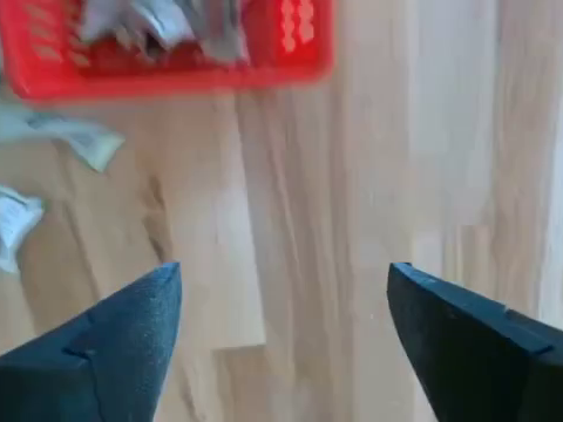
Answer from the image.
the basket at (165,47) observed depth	17.0 centimetres.
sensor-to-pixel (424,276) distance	9.6 centimetres.
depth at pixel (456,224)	22.1 centimetres.
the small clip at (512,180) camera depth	No small clip in view.
